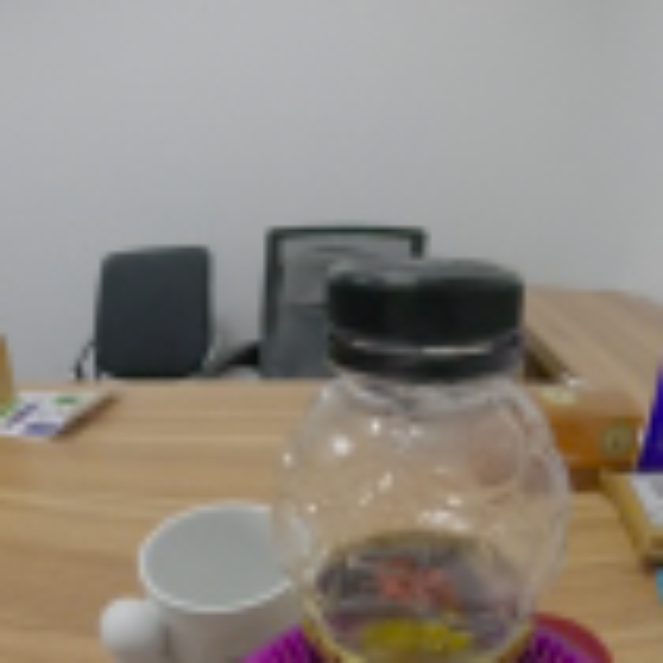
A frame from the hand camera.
Say which is nearer to the lens: the white cup at x=217, y=577 or the spot at x=628, y=66.
Answer: the white cup at x=217, y=577
Say which is nearer to the lens: the spot at x=621, y=584 or the spot at x=426, y=78.
Answer: the spot at x=621, y=584
Say which is nearer to the lens: the spot at x=577, y=293 or the spot at x=161, y=394.
Answer: the spot at x=161, y=394
